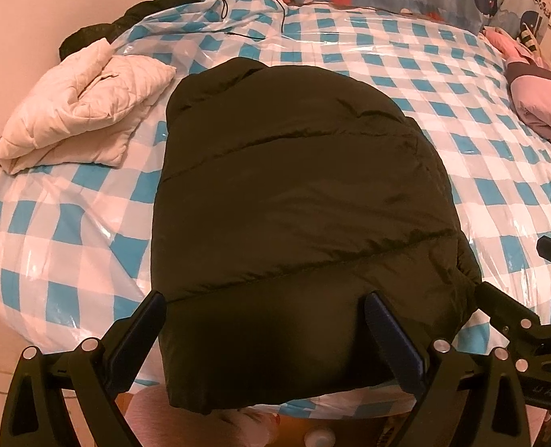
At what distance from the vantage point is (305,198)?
0.152 metres

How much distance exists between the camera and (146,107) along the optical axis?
1.299 ft

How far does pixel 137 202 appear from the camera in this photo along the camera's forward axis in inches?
12.96

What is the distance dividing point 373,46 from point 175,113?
64.8 cm

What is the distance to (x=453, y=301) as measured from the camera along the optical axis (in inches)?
4.81

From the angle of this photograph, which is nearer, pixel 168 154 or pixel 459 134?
pixel 168 154

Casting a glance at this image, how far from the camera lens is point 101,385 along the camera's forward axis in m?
0.045

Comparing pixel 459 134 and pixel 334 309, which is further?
pixel 459 134

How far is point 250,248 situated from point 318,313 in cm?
5.2

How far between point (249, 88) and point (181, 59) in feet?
1.289

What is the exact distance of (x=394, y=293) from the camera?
0.404 feet

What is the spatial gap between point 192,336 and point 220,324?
2.2 cm

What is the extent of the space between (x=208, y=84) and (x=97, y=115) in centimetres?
16.8

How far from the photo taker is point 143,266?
0.282 meters

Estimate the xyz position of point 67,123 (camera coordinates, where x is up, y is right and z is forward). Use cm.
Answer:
(14.0, -28.4, 23.1)

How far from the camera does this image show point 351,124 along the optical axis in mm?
203

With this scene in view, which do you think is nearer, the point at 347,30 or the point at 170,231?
the point at 170,231

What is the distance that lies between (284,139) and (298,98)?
2.50 inches

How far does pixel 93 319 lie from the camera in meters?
0.237

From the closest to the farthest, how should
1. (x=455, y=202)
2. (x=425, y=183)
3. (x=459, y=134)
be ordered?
(x=425, y=183), (x=455, y=202), (x=459, y=134)

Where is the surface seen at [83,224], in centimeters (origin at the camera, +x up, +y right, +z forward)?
(-0.2, -25.9, 26.3)

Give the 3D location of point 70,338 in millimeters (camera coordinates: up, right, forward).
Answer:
(-156, -273, 220)

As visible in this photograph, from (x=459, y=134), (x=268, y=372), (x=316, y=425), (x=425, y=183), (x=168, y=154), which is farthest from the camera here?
(x=316, y=425)
